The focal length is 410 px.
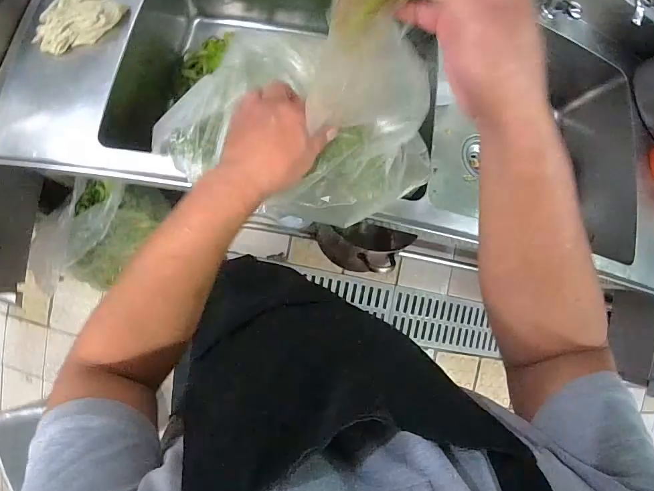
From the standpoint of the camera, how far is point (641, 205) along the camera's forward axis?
27.47 inches

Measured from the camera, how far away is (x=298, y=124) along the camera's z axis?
378 millimetres

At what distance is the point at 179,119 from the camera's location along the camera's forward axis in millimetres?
491

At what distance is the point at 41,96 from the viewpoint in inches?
20.64

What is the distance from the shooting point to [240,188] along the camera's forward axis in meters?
0.346

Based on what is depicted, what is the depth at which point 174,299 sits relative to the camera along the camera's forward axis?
308 mm

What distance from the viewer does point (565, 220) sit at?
0.250 meters

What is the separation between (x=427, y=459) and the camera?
199mm
